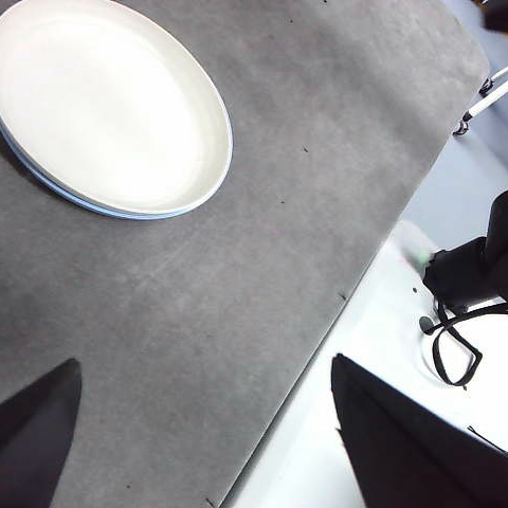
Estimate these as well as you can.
**Question:** What movement along the gripper's own three axes takes its tips to the white plate near (107, 104)? [centimetres]
**Answer:** left by 8.6 cm / up by 4.8 cm / forward by 32.2 cm

**Question:** How far is the blue plate near (36, 175) from me, looking through this camera? [centimetres]
**Answer:** ~34.5 cm

**Question:** Which way and how far, horizontally and vertically, to line the fingers up with the blue plate near (36, 175)? [centimetres]
**Answer:** left by 12.4 cm / up by 0.4 cm

